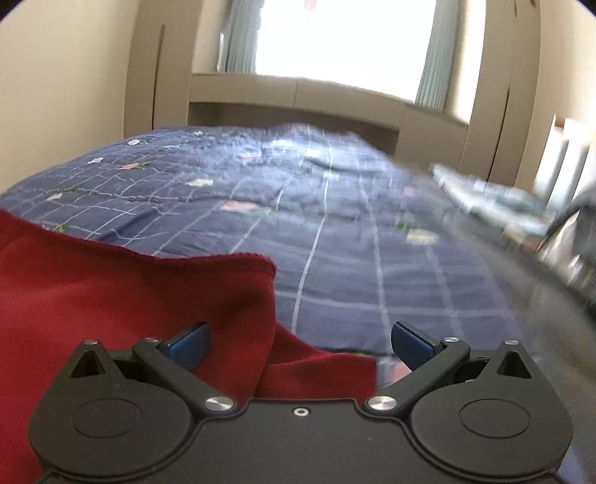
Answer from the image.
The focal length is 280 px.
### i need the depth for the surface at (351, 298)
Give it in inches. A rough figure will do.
9 in

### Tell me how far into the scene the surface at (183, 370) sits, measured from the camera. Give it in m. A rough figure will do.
0.07 m

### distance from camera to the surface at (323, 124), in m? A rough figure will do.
1.70 m

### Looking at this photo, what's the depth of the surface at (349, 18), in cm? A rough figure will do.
165 cm

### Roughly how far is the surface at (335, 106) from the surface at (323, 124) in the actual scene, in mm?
176 mm

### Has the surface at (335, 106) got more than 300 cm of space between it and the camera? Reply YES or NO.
NO

